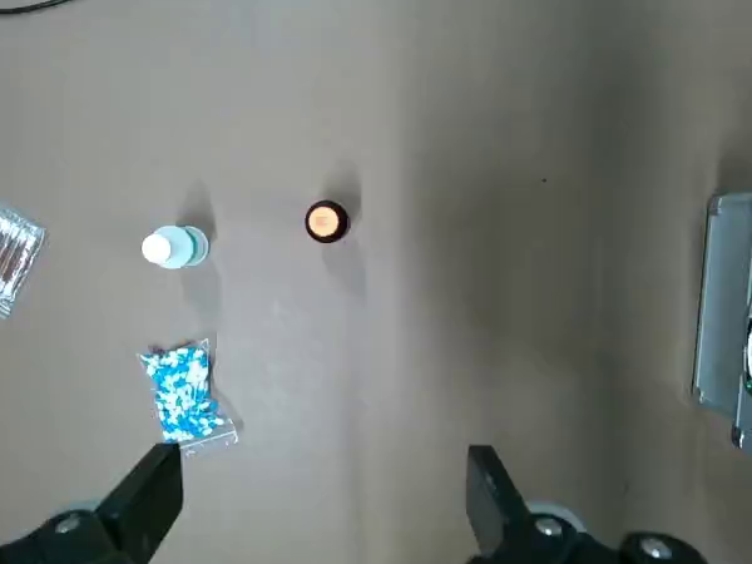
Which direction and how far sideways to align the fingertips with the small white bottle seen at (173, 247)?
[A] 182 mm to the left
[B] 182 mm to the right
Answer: A
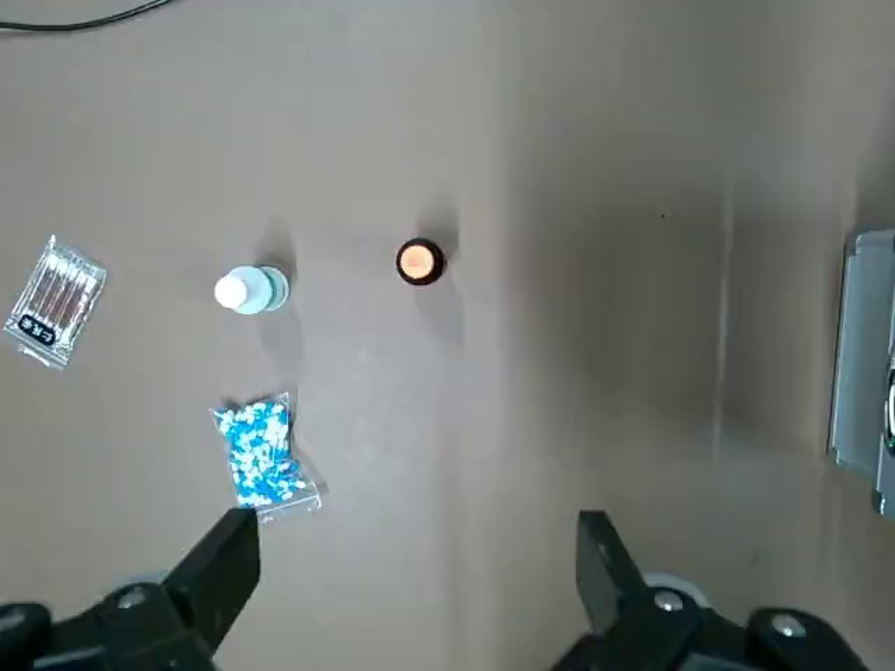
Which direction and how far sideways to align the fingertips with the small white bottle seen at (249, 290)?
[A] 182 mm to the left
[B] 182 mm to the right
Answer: A
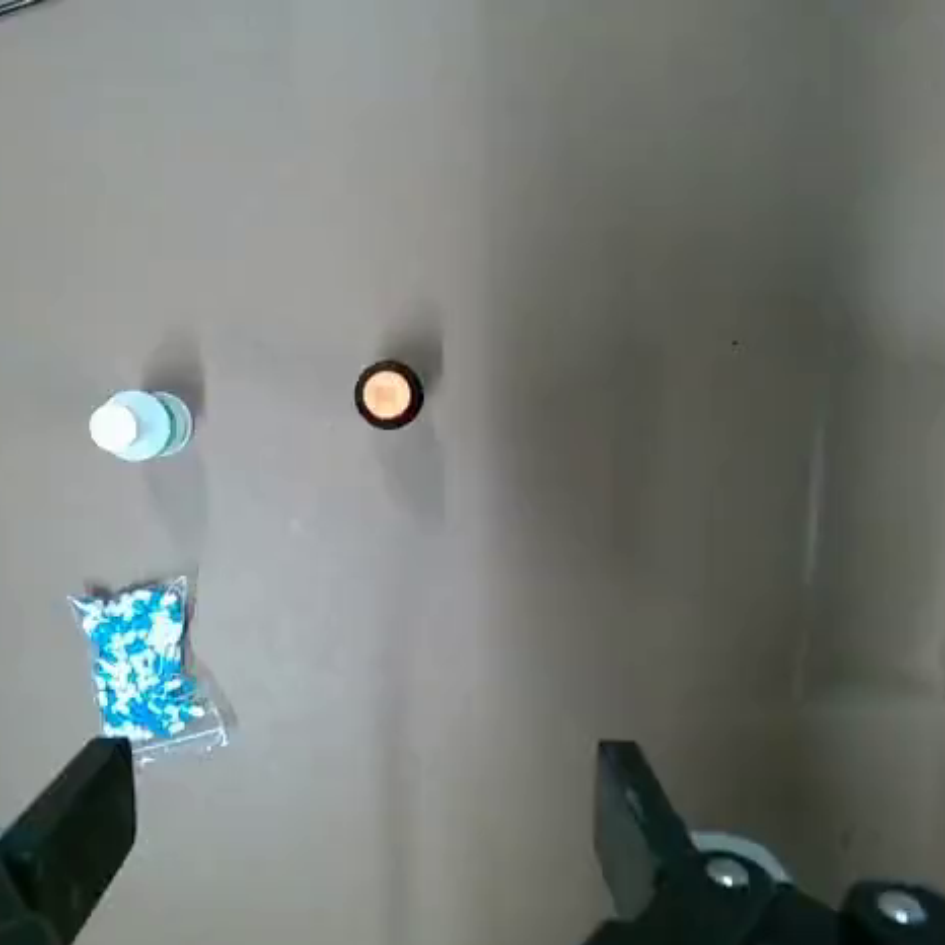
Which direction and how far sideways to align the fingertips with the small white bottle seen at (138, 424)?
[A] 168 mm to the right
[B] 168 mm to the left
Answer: B
